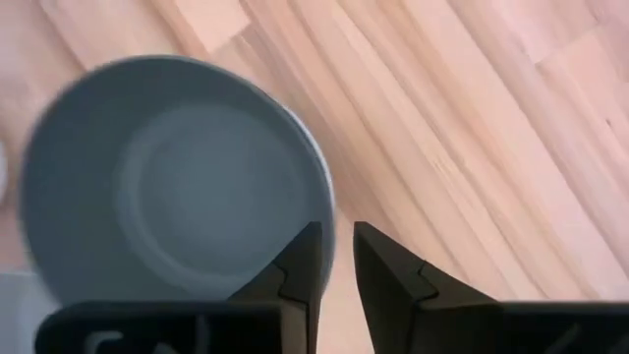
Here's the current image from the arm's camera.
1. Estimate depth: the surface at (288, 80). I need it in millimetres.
Depth: 236 millimetres.
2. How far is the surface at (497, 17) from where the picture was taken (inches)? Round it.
Roughly 8 inches from the viewpoint.
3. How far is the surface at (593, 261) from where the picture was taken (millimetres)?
Approximately 220 millimetres.
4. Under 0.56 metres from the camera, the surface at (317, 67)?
yes
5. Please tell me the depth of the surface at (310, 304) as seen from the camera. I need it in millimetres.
I'd say 60 millimetres.
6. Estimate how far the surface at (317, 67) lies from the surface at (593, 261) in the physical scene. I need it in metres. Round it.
The distance is about 0.24 metres.
